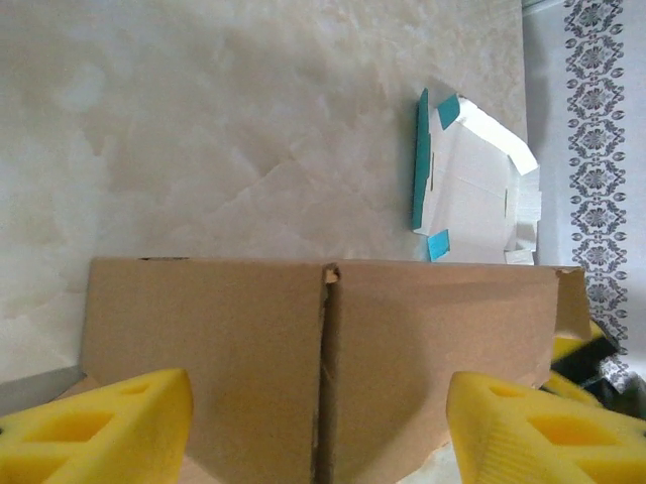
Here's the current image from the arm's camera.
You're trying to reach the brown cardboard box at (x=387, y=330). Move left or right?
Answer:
Right.
